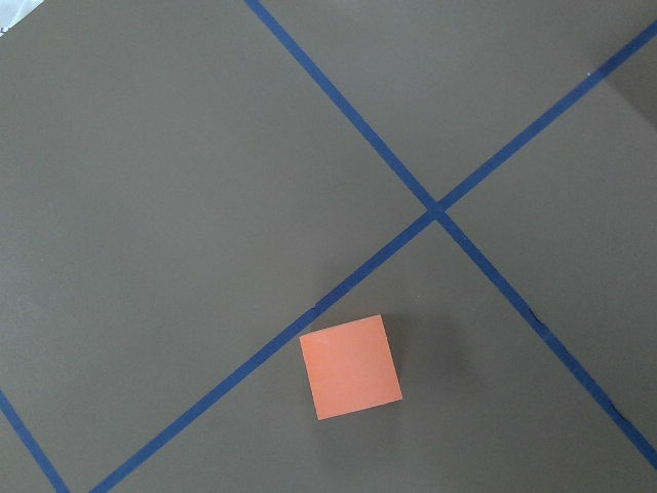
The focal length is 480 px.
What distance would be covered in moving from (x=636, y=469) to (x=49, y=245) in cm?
53.6

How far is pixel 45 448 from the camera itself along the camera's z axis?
0.419 m

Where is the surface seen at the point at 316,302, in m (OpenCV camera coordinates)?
(-0.010, 0.047, 0.412)

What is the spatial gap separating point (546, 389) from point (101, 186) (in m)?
0.427

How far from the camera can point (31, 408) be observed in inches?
16.67

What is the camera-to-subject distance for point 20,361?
42.9 cm

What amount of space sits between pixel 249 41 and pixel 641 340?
1.392ft

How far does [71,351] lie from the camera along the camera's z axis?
42.6 centimetres

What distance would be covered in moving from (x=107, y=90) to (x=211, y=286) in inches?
8.32

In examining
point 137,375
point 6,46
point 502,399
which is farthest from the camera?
point 6,46

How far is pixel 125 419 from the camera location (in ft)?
1.363

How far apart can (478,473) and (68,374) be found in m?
0.363

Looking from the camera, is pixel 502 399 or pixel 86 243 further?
pixel 86 243

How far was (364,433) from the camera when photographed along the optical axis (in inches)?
15.65

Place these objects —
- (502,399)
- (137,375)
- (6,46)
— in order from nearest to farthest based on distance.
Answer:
(502,399) → (137,375) → (6,46)

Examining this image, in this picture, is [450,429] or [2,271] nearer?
[450,429]

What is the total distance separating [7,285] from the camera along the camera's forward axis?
437mm

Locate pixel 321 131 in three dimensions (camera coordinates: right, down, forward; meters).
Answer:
(-0.006, -0.104, 0.426)

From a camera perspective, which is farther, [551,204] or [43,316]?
[43,316]

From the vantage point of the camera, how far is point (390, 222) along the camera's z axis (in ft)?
1.354

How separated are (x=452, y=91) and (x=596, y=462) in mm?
329

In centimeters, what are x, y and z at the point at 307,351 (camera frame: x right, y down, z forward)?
(-1.5, 7.5, 34.7)

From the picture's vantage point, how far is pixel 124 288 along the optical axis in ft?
1.402
